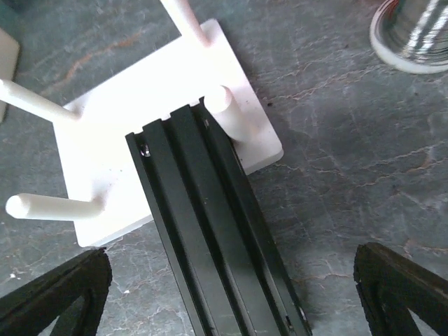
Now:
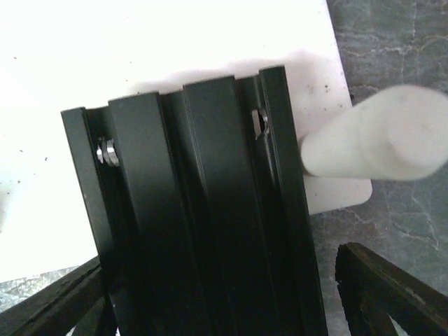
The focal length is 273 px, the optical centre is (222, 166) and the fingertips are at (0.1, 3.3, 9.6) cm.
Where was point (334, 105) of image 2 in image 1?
[253, 108]
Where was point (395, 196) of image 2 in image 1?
[308, 150]
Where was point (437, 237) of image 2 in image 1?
[340, 168]
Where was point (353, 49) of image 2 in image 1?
[267, 80]
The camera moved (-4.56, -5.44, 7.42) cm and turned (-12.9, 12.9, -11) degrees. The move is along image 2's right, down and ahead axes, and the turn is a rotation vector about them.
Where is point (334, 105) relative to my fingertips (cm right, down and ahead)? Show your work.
Same point in image 1: (253, 108)
Lens distortion: small
Corrected for the turn = (253, 108) rotated by (12.9, -12.9, 11) degrees = (209, 42)
Shift in x = 209 - 334 = -125 px
Pixels from centre = 209 - 222 = -13 px
Depth = (focal length * move right - pixels from centre * move ahead) / shift = (273 * (-4.56) - (-13) * 7.42) / (-125) = (-1244.88 - (-96.46)) / (-125) = -1148.42 / (-125) = 9.2 cm
Right of the camera = (x - centre x) * depth / focal length = (334 - 222) * 9.2 / 273 = 3.8 cm
Down from the camera = (y - centre y) * depth / focal length = (105 - 166) * 9.2 / 273 = -2.1 cm
Offset = (right, down, depth) - fingertips = (3.8, -2.1, 9.2) - (0.1, 3.3, 9.6) = (3.7, -5.4, -0.4) cm
Between the fingers? no
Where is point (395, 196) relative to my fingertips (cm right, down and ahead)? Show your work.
Same point in image 1: (308, 150)
Lens distortion: small
Corrected for the turn = (308, 150) rotated by (12.9, -12.9, 11) degrees = (253, 100)
Shift in x = 253 - 395 = -142 px
Pixels from centre = 253 - 222 = 31 px
Depth = (focal length * move right - pixels from centre * move ahead) / shift = (273 * (-4.56) - 31 * 7.42) / (-142) = (-1244.88 - 230.02) / (-142) = -1474.9 / (-142) = 10.4 cm
Right of the camera = (x - centre x) * depth / focal length = (395 - 222) * 10.4 / 273 = 6.6 cm
Down from the camera = (y - centre y) * depth / focal length = (196 - 166) * 10.4 / 273 = 1.1 cm
Offset = (right, down, depth) - fingertips = (6.6, 1.1, 10.4) - (0.1, 3.3, 9.6) = (6.5, -2.2, 0.8) cm
Between the fingers? no
